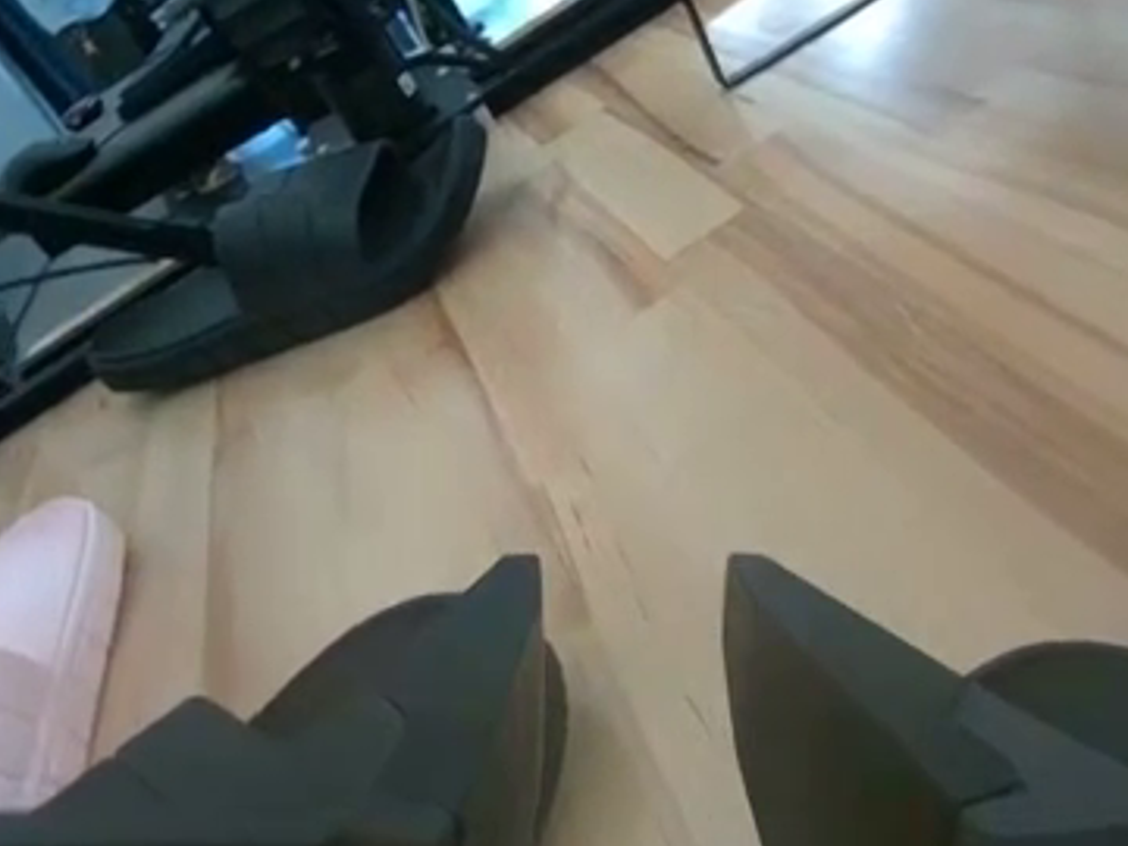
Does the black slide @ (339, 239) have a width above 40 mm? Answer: Yep.
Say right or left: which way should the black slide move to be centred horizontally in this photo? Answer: Right.
